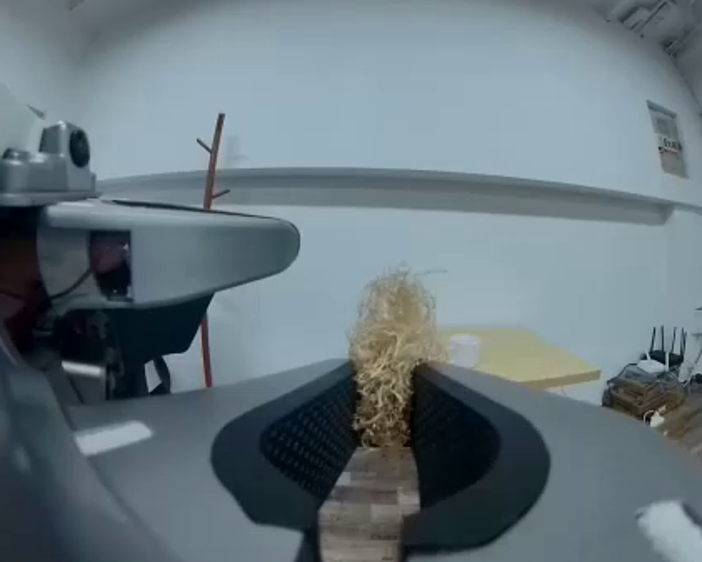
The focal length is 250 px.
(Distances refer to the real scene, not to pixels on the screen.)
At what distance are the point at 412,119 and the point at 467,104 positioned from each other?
29.6 cm

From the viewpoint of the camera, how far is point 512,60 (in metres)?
0.852

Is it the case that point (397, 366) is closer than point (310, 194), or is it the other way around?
point (397, 366)

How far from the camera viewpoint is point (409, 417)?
0.098m

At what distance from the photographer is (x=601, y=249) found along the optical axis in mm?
1049

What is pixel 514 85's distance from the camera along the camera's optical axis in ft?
2.869

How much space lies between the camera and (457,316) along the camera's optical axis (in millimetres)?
1189

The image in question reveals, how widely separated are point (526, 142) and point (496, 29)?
2.509 ft

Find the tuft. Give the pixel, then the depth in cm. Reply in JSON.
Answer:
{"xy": [392, 349], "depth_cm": 9.8}

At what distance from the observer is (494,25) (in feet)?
2.723

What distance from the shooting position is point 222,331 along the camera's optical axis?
134.3 cm

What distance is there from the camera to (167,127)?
1111 mm

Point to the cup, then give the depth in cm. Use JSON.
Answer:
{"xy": [466, 349], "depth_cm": 70.5}

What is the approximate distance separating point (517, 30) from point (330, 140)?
1.337m

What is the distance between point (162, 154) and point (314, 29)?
107.6 cm

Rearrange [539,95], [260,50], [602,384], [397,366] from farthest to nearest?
1. [602,384]
2. [260,50]
3. [539,95]
4. [397,366]

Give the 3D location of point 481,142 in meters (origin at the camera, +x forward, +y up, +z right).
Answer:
(0.938, 0.626, 0.591)

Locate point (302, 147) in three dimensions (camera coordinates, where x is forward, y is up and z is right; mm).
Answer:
(1039, 596, -234)

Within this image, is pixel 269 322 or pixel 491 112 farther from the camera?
pixel 269 322
